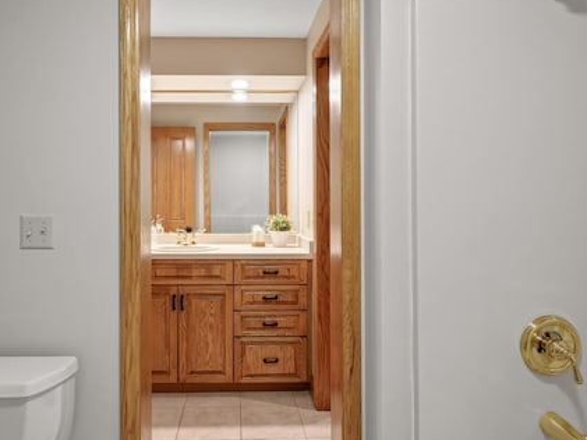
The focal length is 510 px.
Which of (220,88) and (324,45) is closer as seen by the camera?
(324,45)

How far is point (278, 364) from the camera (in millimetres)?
3421

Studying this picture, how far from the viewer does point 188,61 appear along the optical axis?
3495 mm

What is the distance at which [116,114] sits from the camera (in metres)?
1.55

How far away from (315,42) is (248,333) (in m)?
1.92

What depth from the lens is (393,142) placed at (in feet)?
5.01

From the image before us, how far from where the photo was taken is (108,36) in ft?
5.08

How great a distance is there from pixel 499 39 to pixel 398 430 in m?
1.17

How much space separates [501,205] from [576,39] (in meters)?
0.52

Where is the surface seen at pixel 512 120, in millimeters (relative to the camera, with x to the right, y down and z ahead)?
(623, -287, 1533)

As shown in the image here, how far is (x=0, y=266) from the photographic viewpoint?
1.53 metres

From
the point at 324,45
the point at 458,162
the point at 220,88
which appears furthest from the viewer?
the point at 220,88

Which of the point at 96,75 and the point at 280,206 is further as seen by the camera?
the point at 280,206

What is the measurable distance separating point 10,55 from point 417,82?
49.0 inches

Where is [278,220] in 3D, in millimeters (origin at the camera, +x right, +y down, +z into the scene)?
(-123, 4, 3883)

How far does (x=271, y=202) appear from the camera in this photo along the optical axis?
4156 mm

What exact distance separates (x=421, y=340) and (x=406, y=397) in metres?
0.18

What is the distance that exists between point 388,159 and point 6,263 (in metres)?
1.22

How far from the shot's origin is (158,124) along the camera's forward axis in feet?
13.1

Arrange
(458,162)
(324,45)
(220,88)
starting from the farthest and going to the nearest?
(220,88), (324,45), (458,162)

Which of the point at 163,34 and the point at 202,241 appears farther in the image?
the point at 202,241

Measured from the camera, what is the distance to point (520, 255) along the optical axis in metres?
1.55

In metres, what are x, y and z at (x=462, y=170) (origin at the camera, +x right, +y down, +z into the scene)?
(0.48, -0.14, 1.52)
